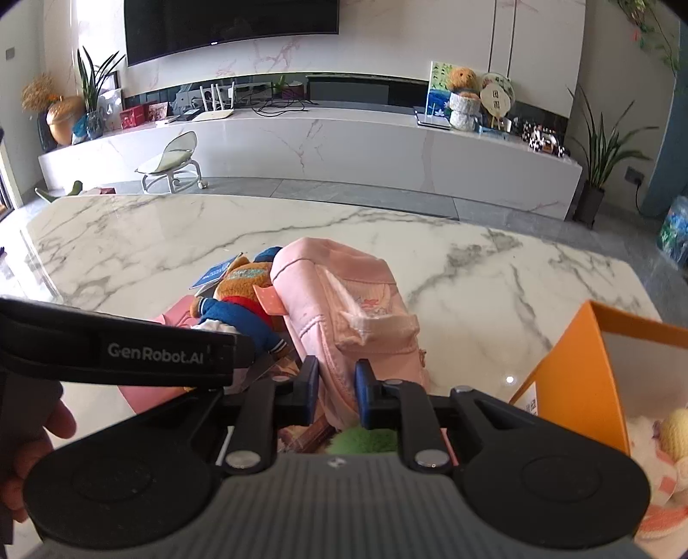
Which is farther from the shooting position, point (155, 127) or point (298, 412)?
point (155, 127)

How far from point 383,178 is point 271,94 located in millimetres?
735

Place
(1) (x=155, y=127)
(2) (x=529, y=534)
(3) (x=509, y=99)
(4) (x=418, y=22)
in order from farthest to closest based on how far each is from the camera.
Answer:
(1) (x=155, y=127), (3) (x=509, y=99), (4) (x=418, y=22), (2) (x=529, y=534)

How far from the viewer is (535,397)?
0.167 metres

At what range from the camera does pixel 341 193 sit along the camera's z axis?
1.363 m

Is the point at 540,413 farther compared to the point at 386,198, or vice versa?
the point at 386,198

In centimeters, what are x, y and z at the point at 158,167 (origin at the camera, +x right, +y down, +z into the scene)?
(-76.0, -51.5, 113.8)

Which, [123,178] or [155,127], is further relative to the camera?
[123,178]

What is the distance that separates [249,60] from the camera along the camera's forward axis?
128.9cm

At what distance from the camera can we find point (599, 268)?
353 mm

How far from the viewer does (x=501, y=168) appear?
1.231m

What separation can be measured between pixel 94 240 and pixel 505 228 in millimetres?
1370

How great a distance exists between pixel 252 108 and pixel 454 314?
5.124 ft

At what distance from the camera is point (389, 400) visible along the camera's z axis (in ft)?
0.300

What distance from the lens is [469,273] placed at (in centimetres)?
33.1

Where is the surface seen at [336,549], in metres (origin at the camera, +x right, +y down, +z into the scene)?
(0.000, 0.037, 0.035)

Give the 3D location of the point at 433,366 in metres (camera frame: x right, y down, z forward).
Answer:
(0.076, 0.061, 0.244)

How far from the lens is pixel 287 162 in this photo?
54.99 inches

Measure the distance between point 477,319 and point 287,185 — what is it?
129.3 centimetres

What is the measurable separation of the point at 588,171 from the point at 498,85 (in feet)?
2.373

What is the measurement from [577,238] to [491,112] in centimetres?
71.0

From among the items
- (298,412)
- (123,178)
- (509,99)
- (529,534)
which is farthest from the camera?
(123,178)

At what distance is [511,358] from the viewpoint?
0.248 m
